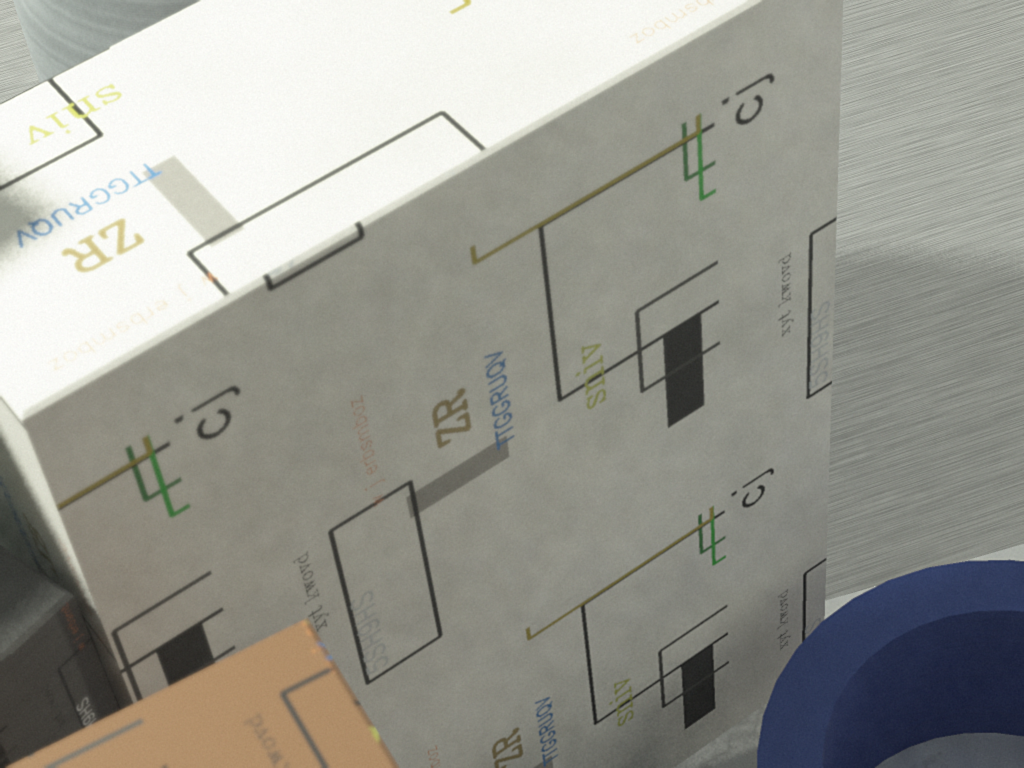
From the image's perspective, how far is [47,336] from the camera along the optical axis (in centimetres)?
32.5

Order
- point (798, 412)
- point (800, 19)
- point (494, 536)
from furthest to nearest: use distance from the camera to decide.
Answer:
point (798, 412), point (494, 536), point (800, 19)

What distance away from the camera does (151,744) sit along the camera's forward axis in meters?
0.292

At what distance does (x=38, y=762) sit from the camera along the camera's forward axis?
0.956 ft

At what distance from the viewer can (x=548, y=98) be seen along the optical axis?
13.71 inches

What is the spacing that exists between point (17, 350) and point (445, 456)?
86mm

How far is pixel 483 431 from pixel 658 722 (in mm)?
129

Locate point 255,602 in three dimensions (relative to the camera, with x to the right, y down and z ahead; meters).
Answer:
(-0.043, 0.036, 0.374)

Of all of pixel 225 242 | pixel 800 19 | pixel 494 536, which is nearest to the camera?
pixel 225 242

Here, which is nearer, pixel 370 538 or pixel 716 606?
pixel 370 538

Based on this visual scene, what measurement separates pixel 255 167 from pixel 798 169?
0.103 m

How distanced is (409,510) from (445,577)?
24 millimetres

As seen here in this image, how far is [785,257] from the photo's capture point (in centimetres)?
40.9

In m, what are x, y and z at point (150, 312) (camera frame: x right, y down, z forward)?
(-0.052, -0.010, 0.326)

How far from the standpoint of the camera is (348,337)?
348 millimetres

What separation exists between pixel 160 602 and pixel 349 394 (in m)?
0.045

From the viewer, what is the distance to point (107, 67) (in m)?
0.362

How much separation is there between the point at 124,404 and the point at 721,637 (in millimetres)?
194

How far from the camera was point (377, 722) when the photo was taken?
1.377 ft

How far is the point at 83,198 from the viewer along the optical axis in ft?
1.125

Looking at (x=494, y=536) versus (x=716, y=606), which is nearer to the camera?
(x=494, y=536)

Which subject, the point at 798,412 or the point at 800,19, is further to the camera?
the point at 798,412

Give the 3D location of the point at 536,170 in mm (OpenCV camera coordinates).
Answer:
(4, -33, 351)
